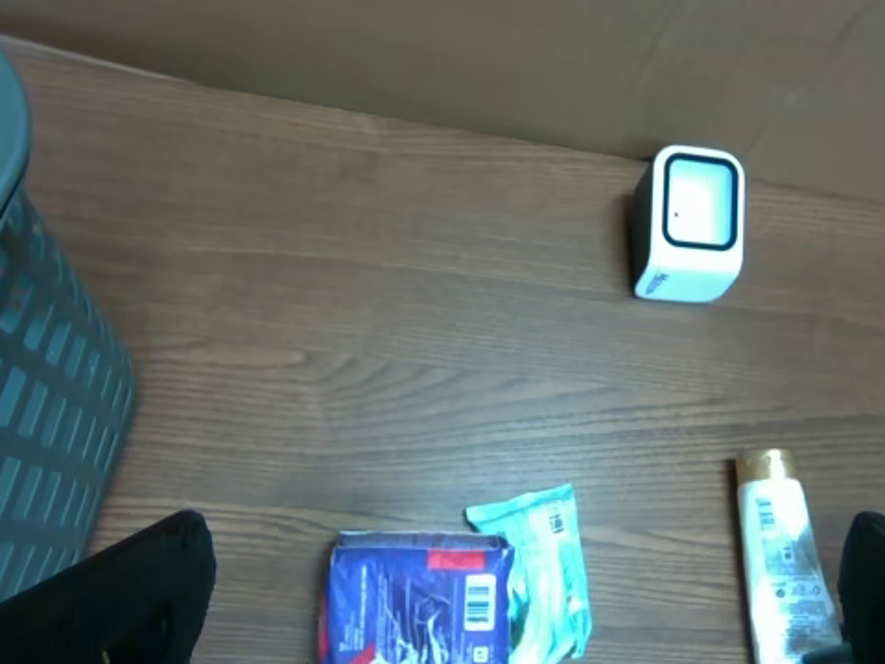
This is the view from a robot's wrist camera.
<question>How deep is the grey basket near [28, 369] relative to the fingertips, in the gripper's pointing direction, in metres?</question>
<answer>0.178</answer>
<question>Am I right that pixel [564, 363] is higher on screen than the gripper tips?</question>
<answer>yes</answer>
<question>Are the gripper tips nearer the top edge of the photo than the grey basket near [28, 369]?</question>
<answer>no</answer>
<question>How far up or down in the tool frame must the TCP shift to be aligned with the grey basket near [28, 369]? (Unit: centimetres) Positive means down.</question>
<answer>6.9</answer>
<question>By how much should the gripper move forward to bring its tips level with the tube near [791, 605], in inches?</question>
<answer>9.6</answer>
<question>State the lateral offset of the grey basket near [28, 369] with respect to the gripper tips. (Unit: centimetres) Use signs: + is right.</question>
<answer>-23.6</answer>
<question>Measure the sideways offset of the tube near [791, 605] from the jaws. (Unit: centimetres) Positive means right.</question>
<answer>20.8</answer>
